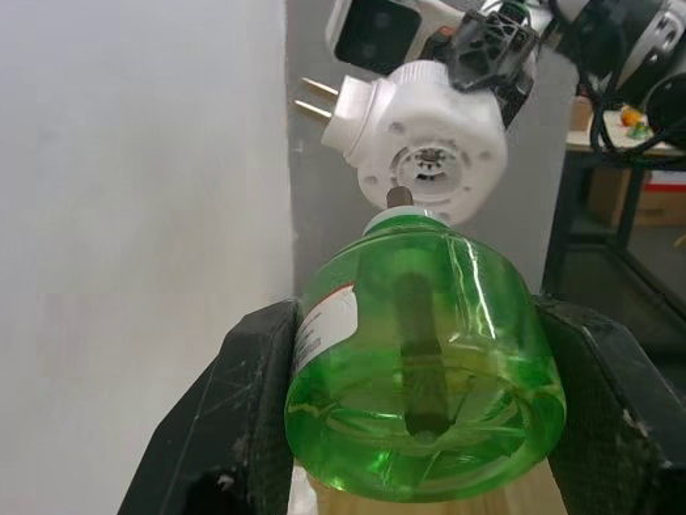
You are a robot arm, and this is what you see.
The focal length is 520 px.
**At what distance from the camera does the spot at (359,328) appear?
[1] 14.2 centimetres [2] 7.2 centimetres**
[2] 7.2 centimetres

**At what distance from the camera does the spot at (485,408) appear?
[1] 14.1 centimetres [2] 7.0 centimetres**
[2] 7.0 centimetres

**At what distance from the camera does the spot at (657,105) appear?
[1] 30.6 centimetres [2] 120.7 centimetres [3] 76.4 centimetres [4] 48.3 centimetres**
[1] 30.6 centimetres

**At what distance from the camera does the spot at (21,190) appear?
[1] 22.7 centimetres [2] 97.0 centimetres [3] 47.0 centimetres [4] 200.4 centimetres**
[1] 22.7 centimetres

